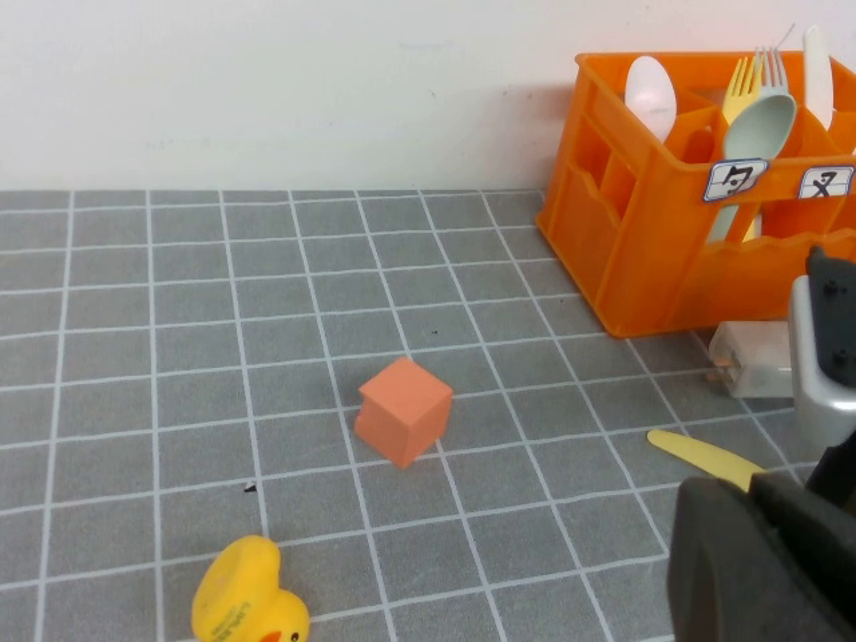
How wide must the gripper open to fit around the spoon near (649, 90)?

4.1 cm.

Depth comparison between the spoon near (649, 90) and the yellow duck near (242, 605): which is farther?

The spoon.

